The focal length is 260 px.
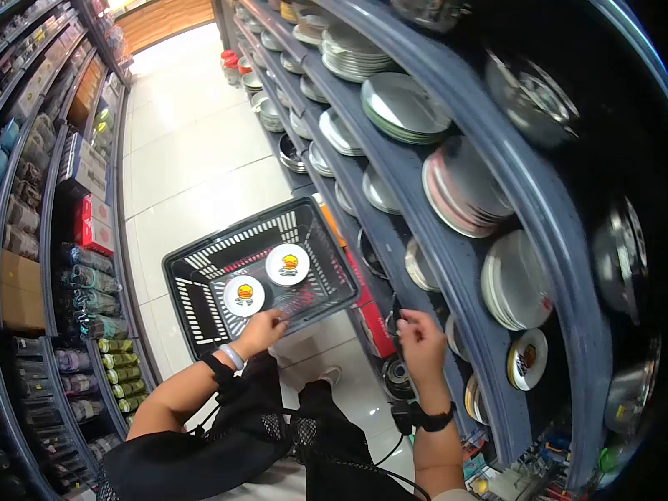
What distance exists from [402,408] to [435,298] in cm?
37.5

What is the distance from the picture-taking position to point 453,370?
2.096 ft

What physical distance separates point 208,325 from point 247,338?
33.4 centimetres

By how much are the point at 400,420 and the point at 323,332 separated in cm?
94.4

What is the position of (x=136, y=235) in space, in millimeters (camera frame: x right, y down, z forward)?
(-1298, -80, 1324)

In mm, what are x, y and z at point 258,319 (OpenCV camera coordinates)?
(-142, 135, 465)

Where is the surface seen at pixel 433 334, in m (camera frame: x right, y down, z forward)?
(0.144, 0.121, 0.335)

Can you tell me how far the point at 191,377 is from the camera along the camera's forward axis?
0.32m

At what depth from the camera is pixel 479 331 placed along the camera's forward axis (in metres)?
0.42

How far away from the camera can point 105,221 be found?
105.3 centimetres

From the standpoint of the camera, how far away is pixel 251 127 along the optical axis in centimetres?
209.9

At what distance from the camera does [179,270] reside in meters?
0.95

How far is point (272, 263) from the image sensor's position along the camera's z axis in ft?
2.49

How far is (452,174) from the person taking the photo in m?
0.38

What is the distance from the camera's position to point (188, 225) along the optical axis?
201.7 centimetres

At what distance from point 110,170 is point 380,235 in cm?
182.9
